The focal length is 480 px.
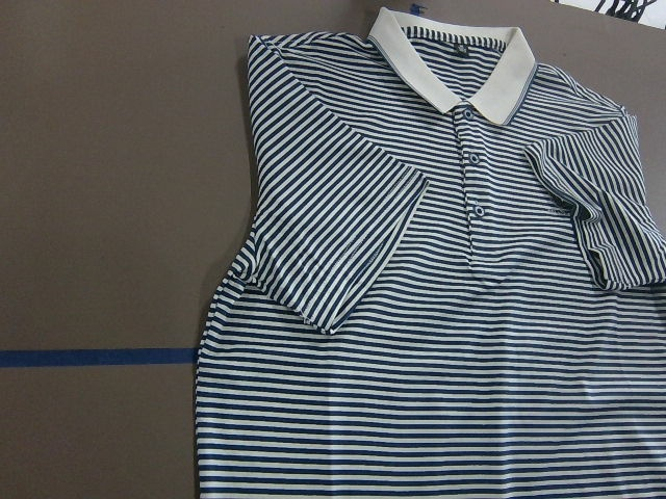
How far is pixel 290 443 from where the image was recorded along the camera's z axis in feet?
1.044

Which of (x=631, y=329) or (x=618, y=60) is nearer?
(x=631, y=329)

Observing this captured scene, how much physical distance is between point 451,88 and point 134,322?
35.6 cm

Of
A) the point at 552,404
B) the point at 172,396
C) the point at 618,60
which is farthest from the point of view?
the point at 618,60

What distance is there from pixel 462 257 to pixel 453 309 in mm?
47

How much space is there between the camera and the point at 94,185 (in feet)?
1.104

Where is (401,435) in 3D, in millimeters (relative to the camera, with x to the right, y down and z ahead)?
(48, 129, 341)

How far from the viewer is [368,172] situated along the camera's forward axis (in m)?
0.405

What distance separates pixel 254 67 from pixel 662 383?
1.457ft

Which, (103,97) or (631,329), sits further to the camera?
(631,329)

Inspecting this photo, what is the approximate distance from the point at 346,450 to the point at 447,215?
20.8 centimetres

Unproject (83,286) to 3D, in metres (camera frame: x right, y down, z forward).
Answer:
(-0.162, 0.022, 0.313)

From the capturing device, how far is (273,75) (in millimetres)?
401

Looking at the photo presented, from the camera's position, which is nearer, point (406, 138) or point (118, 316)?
point (118, 316)

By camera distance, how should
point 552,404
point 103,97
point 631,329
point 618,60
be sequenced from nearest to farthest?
1. point 103,97
2. point 552,404
3. point 631,329
4. point 618,60

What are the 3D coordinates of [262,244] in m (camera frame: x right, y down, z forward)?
(-0.051, -0.005, 0.351)

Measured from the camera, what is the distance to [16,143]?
330 millimetres

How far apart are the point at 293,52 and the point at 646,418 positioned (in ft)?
1.422

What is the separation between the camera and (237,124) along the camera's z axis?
38.7 centimetres

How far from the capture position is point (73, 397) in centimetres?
29.1

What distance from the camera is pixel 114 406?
0.296 m

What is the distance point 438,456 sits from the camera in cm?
34.3

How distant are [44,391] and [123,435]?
0.053 m
